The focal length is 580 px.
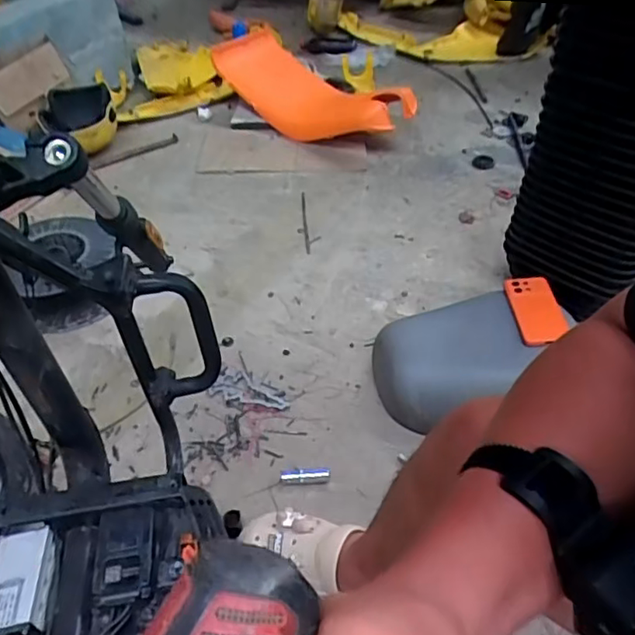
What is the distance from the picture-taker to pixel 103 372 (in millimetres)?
1079

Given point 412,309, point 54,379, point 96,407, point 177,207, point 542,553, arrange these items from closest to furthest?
point 542,553 < point 54,379 < point 96,407 < point 412,309 < point 177,207

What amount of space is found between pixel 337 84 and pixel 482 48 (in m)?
0.95

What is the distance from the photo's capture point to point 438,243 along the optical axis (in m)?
1.28

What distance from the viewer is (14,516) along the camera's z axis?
0.60 m

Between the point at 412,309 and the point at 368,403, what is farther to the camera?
the point at 412,309

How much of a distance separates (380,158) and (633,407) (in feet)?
3.68

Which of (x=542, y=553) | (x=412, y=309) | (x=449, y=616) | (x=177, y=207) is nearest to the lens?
(x=449, y=616)

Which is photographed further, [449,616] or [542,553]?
[542,553]

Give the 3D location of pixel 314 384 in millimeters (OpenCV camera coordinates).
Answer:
(-5, 123, 1074)

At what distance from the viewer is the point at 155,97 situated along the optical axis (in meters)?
1.49

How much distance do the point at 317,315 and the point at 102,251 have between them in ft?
1.43

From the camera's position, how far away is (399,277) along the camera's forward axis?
1.22m

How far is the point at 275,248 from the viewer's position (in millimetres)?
1246

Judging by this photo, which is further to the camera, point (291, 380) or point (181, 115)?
point (181, 115)

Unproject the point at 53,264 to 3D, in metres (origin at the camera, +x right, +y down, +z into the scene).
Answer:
(-0.220, -0.044, 0.487)

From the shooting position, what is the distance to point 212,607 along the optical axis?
7.80 inches

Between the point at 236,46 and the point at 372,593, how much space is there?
4.449 feet

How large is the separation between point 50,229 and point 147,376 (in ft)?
2.27

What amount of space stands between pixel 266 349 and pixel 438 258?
427 millimetres

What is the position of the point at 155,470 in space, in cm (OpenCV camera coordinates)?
(-27.0, 25.4, 97.3)

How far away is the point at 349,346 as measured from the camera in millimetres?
1116

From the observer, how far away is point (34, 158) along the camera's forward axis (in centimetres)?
51.3
